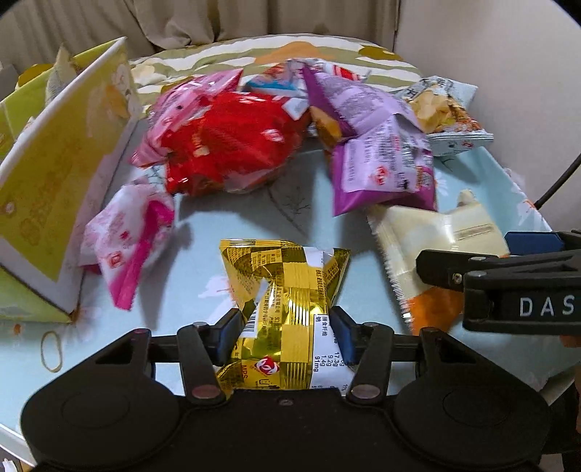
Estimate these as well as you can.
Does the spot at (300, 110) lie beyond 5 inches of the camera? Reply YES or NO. YES.
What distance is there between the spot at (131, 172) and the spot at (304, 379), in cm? 25.3
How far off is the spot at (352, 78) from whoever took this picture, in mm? 185
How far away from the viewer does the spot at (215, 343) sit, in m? 0.103
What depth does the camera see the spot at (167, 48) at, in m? 0.839
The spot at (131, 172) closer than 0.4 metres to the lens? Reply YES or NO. YES.
